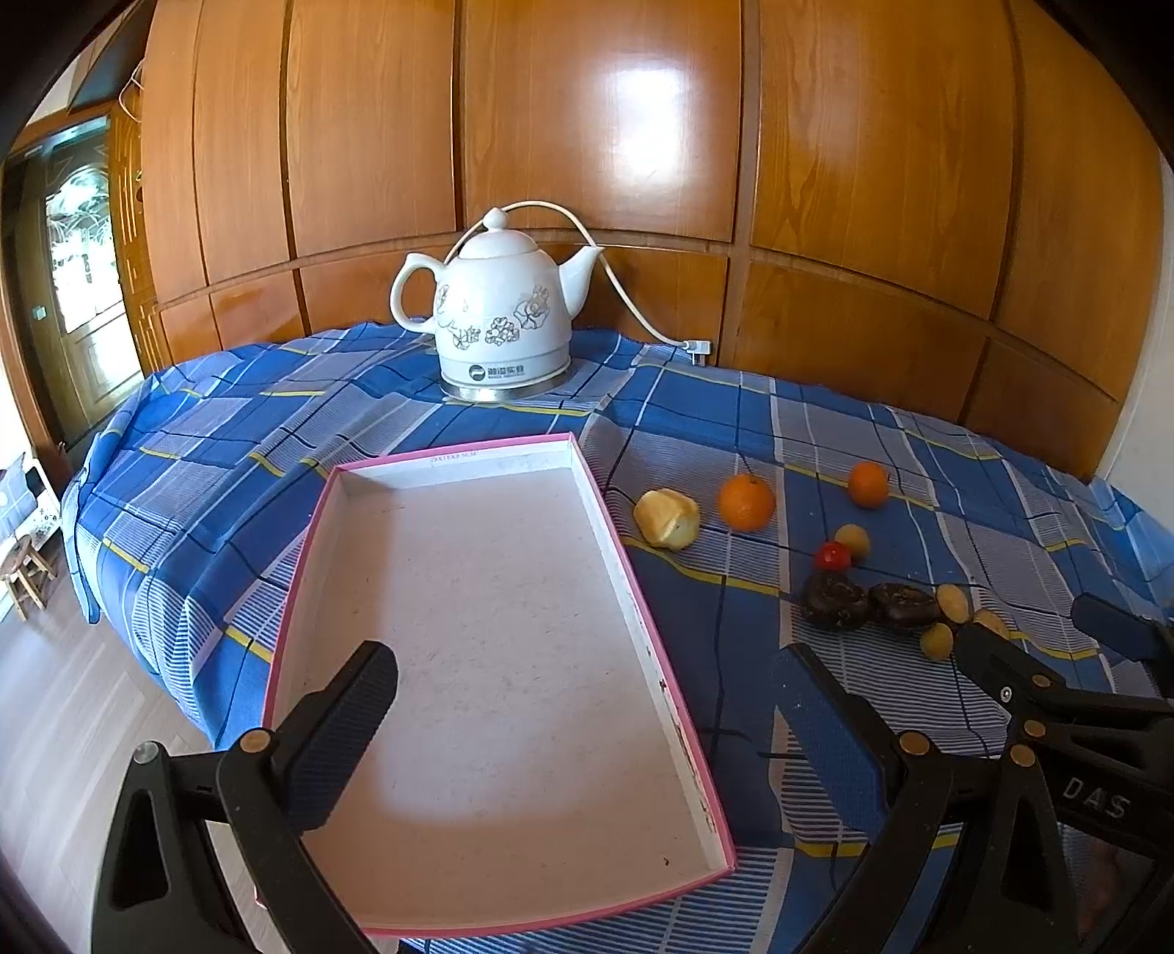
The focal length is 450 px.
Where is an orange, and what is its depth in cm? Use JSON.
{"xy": [743, 498], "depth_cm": 29.0}
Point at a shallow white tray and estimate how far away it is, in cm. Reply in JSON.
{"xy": [532, 783], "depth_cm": 17.0}
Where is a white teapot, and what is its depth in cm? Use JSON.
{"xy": [503, 306], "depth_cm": 39.4}
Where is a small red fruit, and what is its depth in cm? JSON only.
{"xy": [833, 555], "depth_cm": 26.1}
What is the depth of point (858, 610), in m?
0.221
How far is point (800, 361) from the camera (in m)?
0.529
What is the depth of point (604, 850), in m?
0.146
